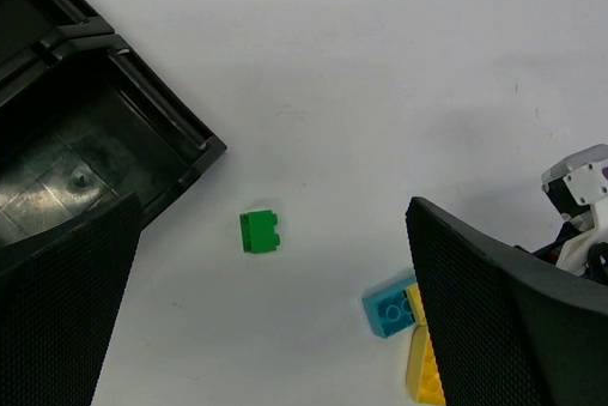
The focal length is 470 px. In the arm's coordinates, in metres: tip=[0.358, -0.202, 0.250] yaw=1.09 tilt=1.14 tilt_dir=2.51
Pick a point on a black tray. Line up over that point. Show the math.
Black tray: pixel (166, 114)
Where the gripper would land: (186, 235)
Error right in the image ≈ -0.024 m
Error up in the image ≈ 0.083 m
Image right, in the arm's axes = (cos(yaw), sin(yaw)) = (cos(1.09), sin(1.09)) = (0.462, 0.887)
Image up, in the arm's axes = (-sin(yaw), cos(yaw)) = (-0.887, 0.462)
Move = error right × image right + error up × image up = -0.024 × (0.462, 0.887) + 0.083 × (-0.887, 0.462) = (-0.085, 0.017) m
New position = tip + move = (0.358, -0.202) + (-0.085, 0.017) = (0.273, -0.185) m
Distance to move = √((-0.085)² + 0.017²) = 0.087 m
Lined up to begin with (within 0.02 m)? 0.087 ≥ 0.02, so no
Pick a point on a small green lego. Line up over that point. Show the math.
Small green lego: pixel (259, 232)
Where the gripper would land: (186, 235)
Error right in the image ≈ 0.050 m
Error up in the image ≈ 0.003 m
Image right, in the arm's axes = (cos(yaw), sin(yaw)) = (cos(1.09), sin(1.09)) = (0.462, 0.887)
Image up, in the arm's axes = (-sin(yaw), cos(yaw)) = (-0.887, 0.462)
Move = error right × image right + error up × image up = 0.050 × (0.462, 0.887) + 0.003 × (-0.887, 0.462) = (0.020, 0.046) m
New position = tip + move = (0.358, -0.202) + (0.020, 0.046) = (0.378, -0.156) m
Distance to move = √(0.020² + 0.046²) = 0.050 m
Lined up to begin with (within 0.02 m)? 0.050 ≥ 0.02, so no
